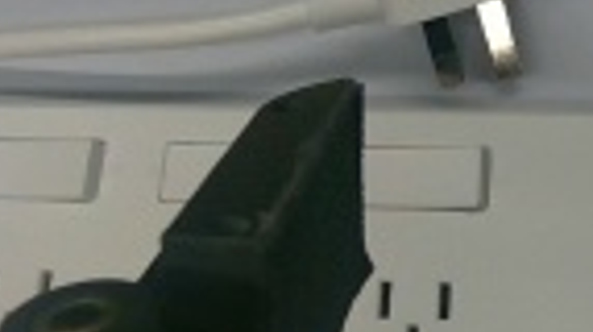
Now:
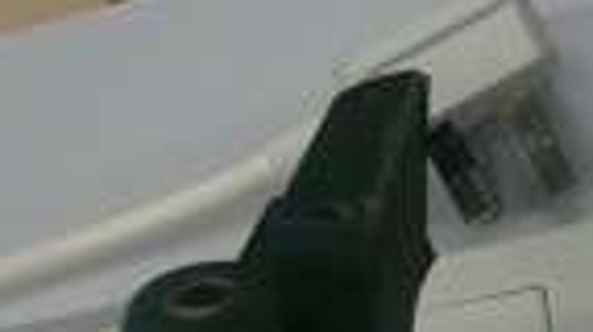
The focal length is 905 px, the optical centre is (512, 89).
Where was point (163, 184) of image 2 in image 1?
out of view
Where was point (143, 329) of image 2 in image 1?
on the gripper
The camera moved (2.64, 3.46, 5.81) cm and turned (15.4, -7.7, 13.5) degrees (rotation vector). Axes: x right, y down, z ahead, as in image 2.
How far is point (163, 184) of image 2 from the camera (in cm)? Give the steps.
Same point in image 1: out of view, so can't triangulate
Depth by eye ≈ 19.3 cm
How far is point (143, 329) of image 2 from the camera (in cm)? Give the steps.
Same point in image 1: it moves with the camera, so can't triangulate
Depth by eye ≈ 6.4 cm
